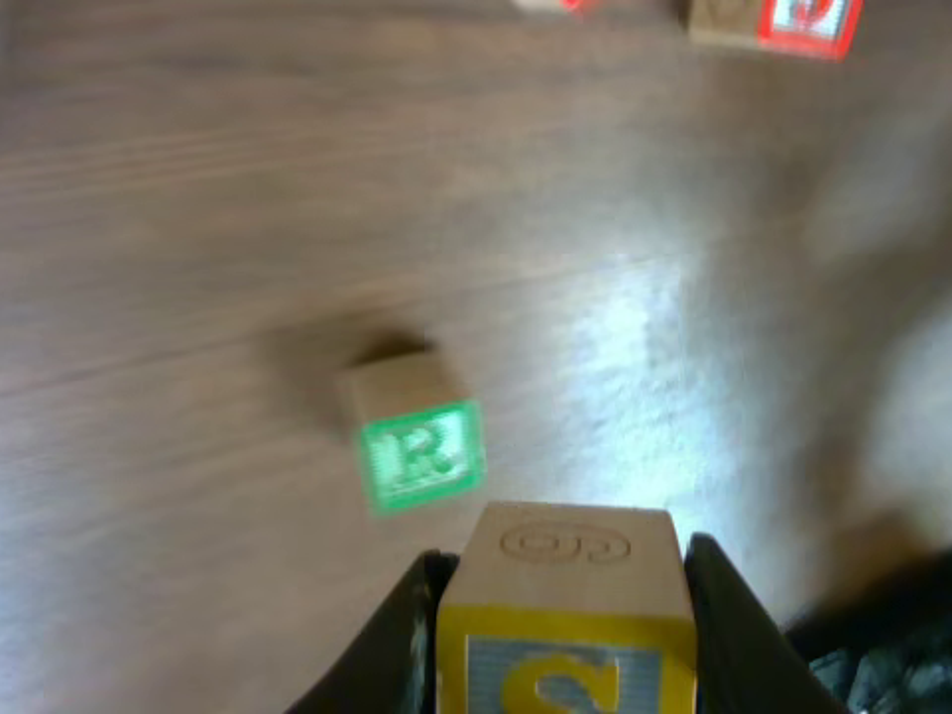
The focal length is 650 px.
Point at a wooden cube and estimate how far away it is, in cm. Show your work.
Location: (566, 631)
Edges: (441, 608), (691, 608)
Apparent size = 691 − 441 = 250 px
Real size ≈ 2.8 cm
Depth = focal length × real size / apparent size = 650 × 2.8 / 250 = 7.3 cm
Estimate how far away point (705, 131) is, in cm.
19.7
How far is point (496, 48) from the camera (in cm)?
16.4
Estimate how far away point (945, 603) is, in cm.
38.5
